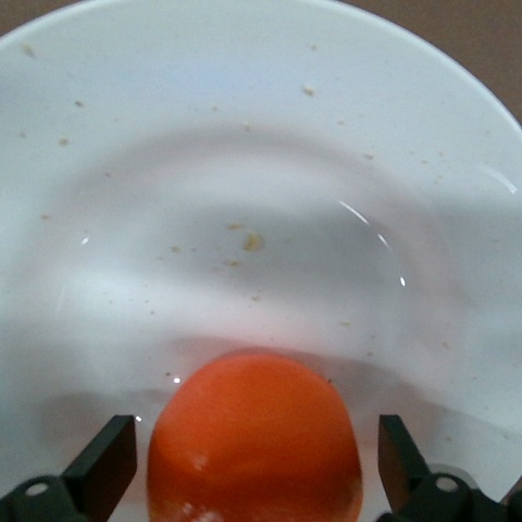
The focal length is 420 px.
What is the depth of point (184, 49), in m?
0.115
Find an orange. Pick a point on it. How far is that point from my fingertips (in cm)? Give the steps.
Where the fingertips would meet: at (257, 425), depth: about 16.4 cm
Orange: at (253, 436), depth: about 12.5 cm
Ahead = object depth - fingertip depth = 12.5 - 16.4 = -3.9 cm
Right of the fingertips: about 0.1 cm
Down from the fingertips: about -1.1 cm
Straight-line distance = sqrt(ahead^2 + right^2 + down^2) = sqrt((-3.9)^2 + 0.1^2 + (-1.1)^2) = 4.1 cm
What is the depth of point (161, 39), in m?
0.113
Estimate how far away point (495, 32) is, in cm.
13.5
